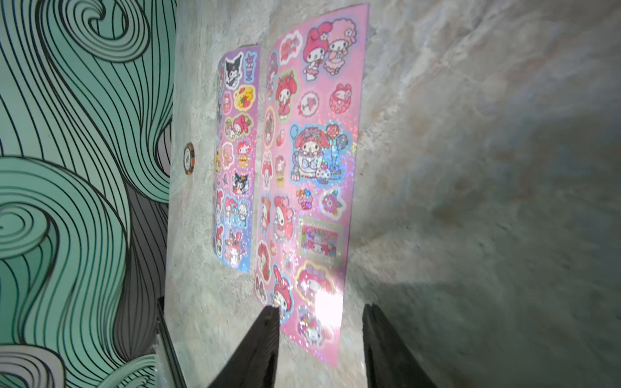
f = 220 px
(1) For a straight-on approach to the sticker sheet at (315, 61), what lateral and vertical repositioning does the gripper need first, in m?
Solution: The offset is 0.001 m left and 0.094 m up.
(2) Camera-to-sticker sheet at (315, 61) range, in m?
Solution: Roughly 0.114 m from the viewpoint.
